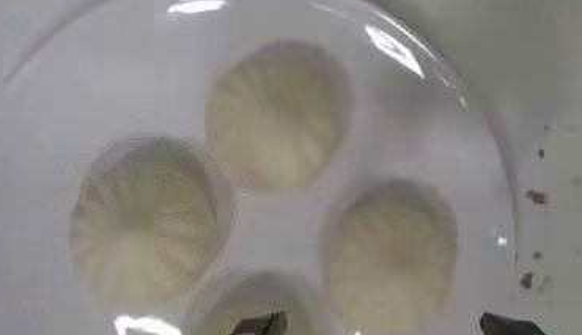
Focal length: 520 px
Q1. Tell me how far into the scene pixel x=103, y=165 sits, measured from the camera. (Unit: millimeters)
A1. 313 mm.

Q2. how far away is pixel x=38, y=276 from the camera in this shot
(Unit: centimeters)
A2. 30.8 cm.

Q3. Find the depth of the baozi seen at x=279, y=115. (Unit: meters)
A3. 0.316 m.

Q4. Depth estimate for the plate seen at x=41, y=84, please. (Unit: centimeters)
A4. 30.0 cm.

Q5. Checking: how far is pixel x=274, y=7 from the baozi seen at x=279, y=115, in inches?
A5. 2.5 in.

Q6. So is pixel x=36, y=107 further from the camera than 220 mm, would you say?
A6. Yep.

